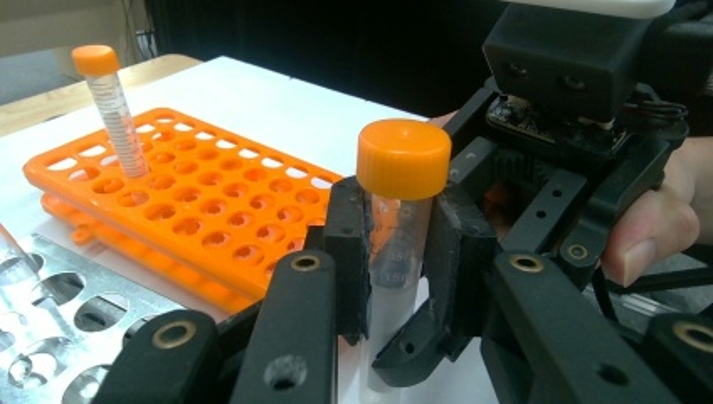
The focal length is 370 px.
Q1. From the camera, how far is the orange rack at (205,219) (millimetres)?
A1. 229 millimetres

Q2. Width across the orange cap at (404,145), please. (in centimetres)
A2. 2 centimetres

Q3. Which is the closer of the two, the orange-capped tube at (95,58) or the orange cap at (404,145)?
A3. the orange cap

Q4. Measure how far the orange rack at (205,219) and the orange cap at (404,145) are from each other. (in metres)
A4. 0.18 metres

